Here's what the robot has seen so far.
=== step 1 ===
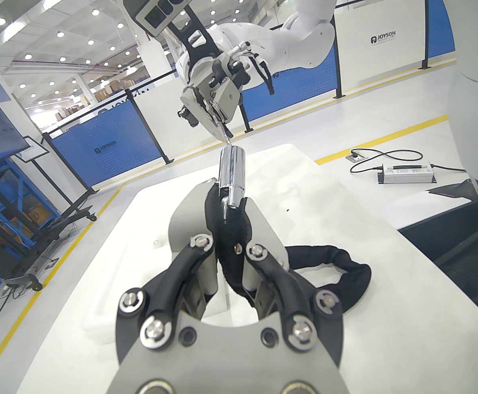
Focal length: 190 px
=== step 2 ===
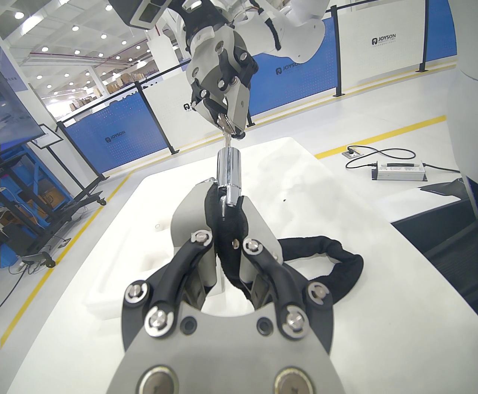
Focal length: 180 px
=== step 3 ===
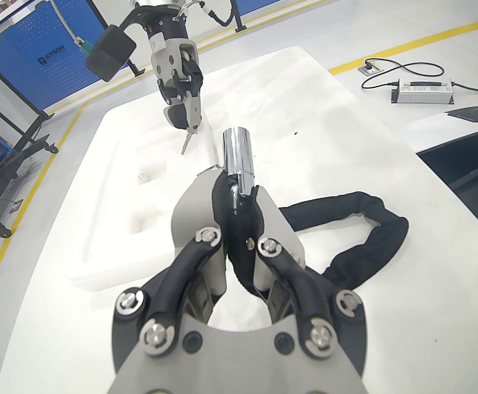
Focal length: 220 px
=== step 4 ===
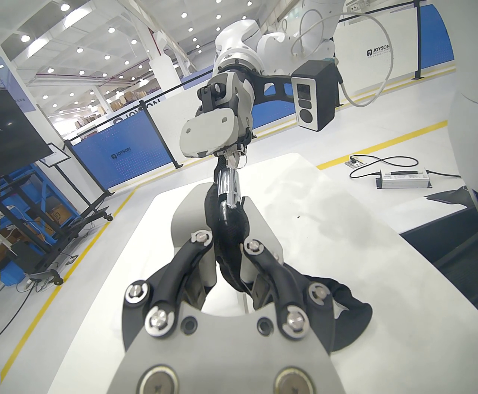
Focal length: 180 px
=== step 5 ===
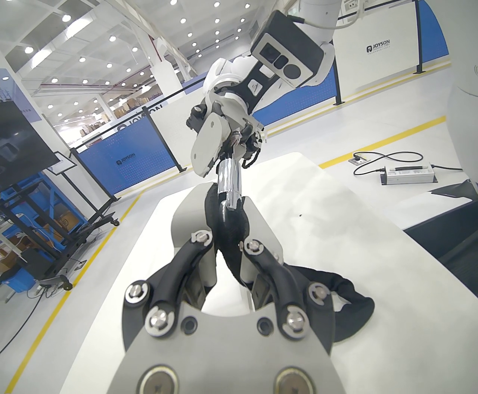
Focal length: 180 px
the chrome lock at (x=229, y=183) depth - 13 cm
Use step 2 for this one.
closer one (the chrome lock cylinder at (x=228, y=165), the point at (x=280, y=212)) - The chrome lock cylinder at (x=228, y=165)
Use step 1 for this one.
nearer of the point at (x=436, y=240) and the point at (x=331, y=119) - The point at (x=436, y=240)
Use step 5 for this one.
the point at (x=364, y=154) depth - 145 cm
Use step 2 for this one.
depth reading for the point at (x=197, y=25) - 20 cm
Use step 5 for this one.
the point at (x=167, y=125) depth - 295 cm
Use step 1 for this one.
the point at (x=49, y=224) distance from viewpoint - 234 cm
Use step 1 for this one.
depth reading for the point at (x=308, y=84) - 282 cm
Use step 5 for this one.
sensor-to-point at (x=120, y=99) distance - 477 cm
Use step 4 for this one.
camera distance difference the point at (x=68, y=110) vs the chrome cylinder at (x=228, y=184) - 358 cm
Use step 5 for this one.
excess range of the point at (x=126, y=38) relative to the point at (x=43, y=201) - 153 cm
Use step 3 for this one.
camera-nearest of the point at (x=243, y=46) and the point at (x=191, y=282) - The point at (x=191, y=282)
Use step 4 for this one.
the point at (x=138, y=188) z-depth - 318 cm
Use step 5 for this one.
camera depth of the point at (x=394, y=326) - 19 cm
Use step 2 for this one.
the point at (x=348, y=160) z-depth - 137 cm
